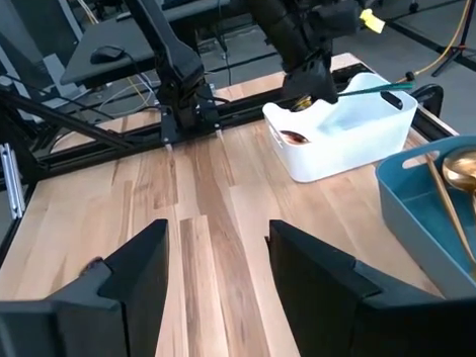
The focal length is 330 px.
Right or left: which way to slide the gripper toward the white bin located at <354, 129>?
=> right
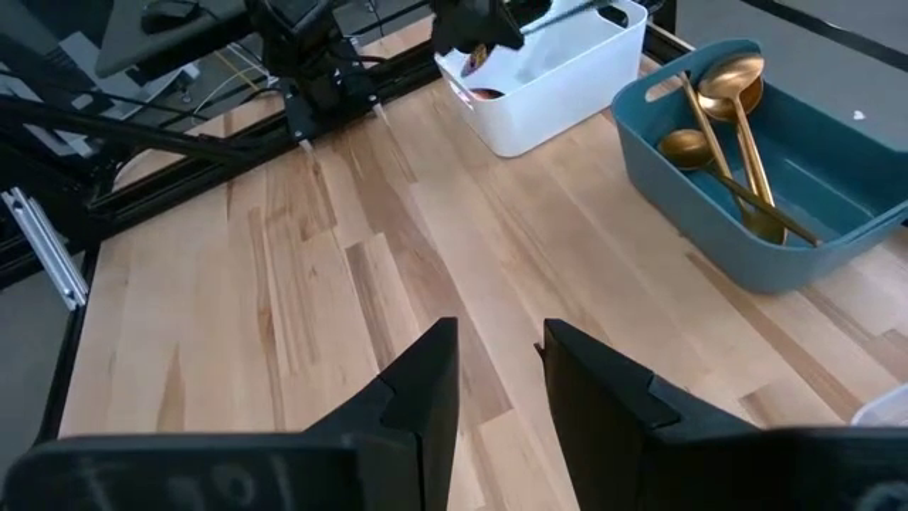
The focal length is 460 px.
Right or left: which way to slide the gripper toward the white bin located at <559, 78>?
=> right
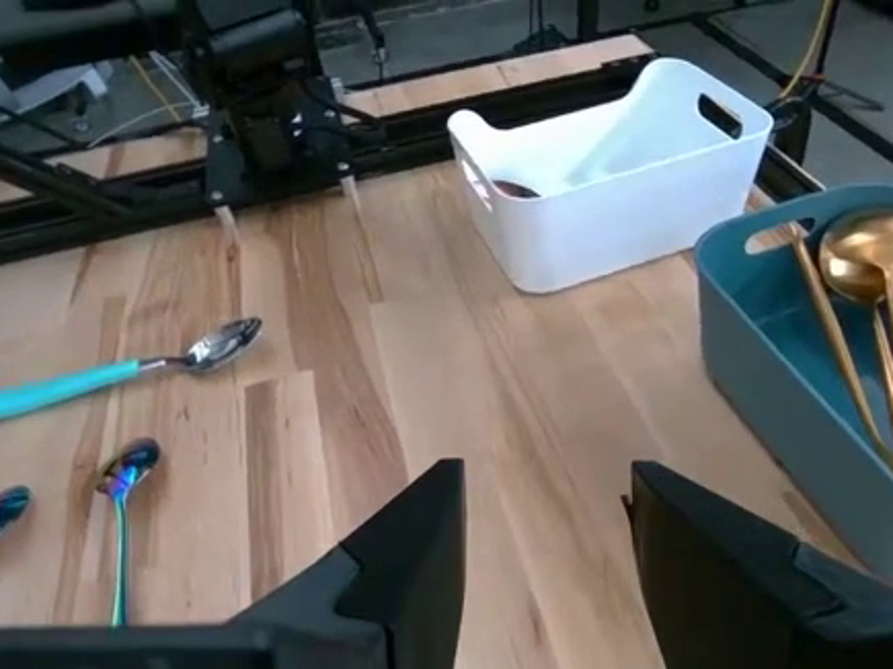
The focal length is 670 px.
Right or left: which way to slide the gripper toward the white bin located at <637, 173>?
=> right
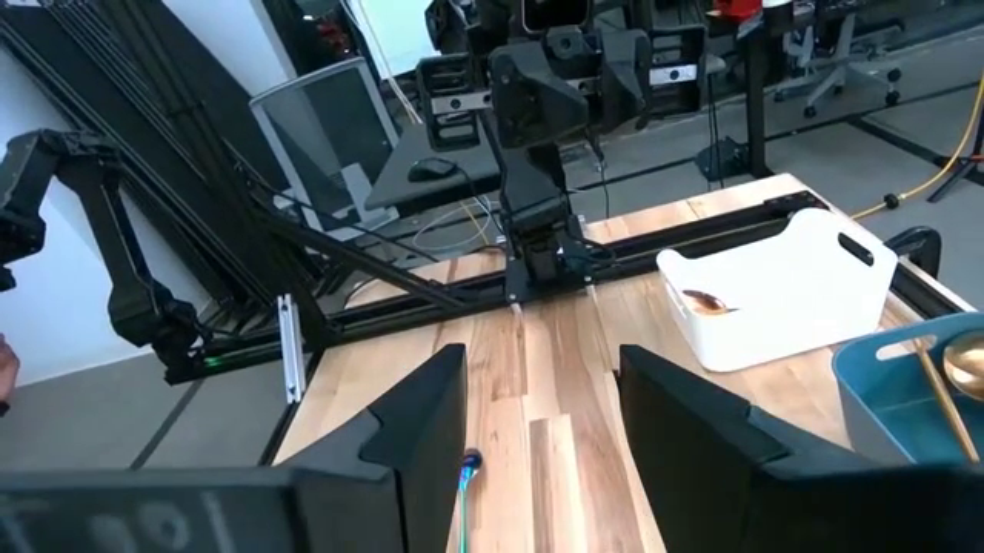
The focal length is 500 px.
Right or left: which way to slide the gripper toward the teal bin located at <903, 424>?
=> right
